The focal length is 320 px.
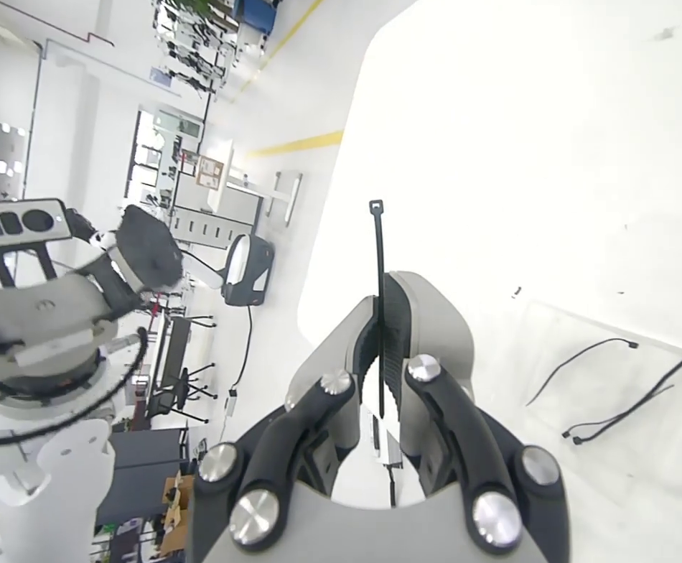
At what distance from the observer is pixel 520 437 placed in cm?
23.9

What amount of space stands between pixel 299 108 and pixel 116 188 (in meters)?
4.403

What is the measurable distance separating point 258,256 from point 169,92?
4.432 meters

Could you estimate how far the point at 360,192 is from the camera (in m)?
0.553

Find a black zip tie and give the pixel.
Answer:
(381, 275)

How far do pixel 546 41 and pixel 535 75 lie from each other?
0.031 meters

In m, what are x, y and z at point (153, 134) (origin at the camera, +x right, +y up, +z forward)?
(-3.002, 2.391, 5.770)

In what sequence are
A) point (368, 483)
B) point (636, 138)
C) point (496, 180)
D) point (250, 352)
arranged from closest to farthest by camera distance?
point (636, 138), point (496, 180), point (368, 483), point (250, 352)

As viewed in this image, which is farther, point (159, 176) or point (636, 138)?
point (159, 176)

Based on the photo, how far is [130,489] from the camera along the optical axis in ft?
13.249

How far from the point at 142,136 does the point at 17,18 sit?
186.5cm

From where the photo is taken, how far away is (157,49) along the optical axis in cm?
543.4

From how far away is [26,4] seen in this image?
4981mm

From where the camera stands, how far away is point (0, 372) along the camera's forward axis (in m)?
0.220

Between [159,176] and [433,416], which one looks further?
[159,176]

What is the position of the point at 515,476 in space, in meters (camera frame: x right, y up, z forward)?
(0.036, -0.041, 0.061)

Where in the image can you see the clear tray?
(540,324)

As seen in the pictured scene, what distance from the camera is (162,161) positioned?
5.873m

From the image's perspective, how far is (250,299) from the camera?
305.3cm
